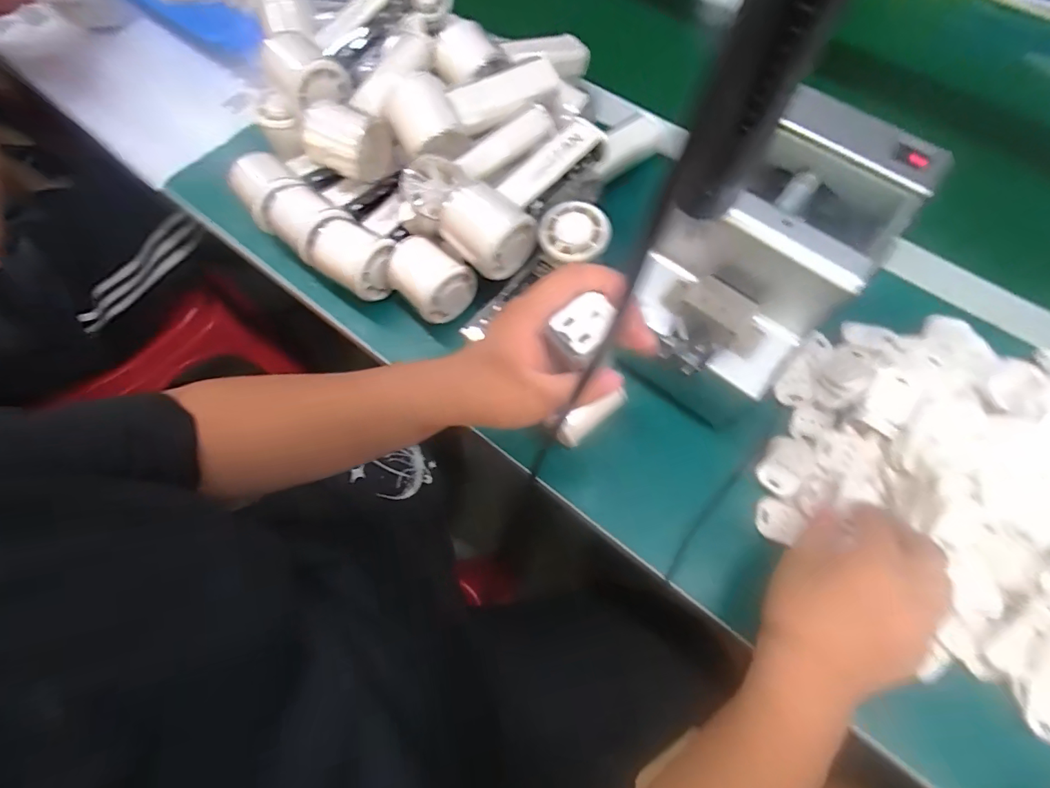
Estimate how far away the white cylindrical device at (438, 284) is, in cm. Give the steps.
Opposite edges: (391, 254), (468, 307)
Actual size ≈ 8.2 cm
Size in the image = √((468 - 391)² + (307 - 254)²) = 93 px
Focal length ≈ 470 px
Distance from the camera = focal length · actual size / size in the image = 470 · 8.2 / 93 = 41.4 cm
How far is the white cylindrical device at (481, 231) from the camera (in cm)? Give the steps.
Opposite edges: (444, 200), (526, 260)
Actual size ≈ 8.2 cm
Size in the image = √((526 - 444)² + (260 - 200)²) = 102 px
Distance from the camera = focal length · actual size / size in the image = 470 · 8.2 / 102 = 37.8 cm
